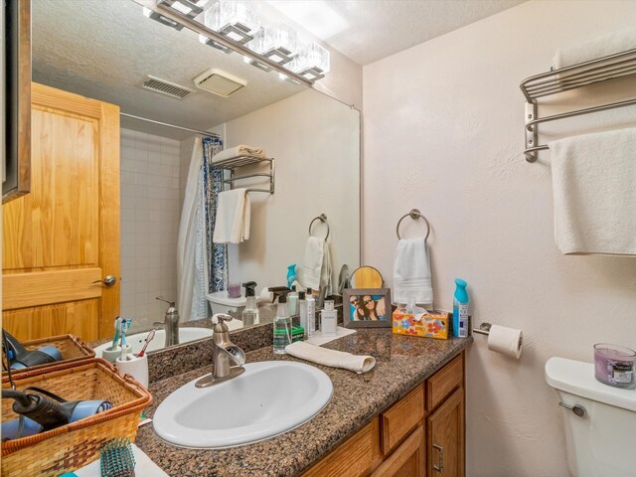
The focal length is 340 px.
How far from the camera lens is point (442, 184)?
1552 mm

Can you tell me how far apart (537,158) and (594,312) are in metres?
0.60

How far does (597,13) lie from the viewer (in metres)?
1.19

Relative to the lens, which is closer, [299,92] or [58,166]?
[58,166]

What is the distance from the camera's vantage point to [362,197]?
1.85 metres

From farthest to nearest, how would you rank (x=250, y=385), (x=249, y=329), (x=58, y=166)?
(x=249, y=329)
(x=250, y=385)
(x=58, y=166)

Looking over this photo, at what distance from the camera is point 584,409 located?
1075mm

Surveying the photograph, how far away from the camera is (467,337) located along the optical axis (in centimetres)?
142

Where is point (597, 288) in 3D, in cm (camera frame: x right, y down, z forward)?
(99, 18, 120)

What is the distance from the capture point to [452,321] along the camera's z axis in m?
1.49

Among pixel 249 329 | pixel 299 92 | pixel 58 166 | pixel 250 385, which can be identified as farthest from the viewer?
pixel 299 92

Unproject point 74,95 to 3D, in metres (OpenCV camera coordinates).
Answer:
(-0.66, -0.39, 0.92)

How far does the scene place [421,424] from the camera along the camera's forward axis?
1.15 m

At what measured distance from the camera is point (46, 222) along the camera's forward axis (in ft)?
2.80

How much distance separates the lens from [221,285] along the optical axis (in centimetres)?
128

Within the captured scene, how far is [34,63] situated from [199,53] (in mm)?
482

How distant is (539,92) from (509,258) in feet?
2.10

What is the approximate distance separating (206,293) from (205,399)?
1.31 ft

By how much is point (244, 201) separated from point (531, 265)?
118 centimetres

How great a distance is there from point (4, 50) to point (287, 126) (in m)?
1.09

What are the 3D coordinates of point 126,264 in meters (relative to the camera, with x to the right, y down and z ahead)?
(-0.58, 0.08, 1.01)

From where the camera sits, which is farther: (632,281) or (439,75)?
(439,75)
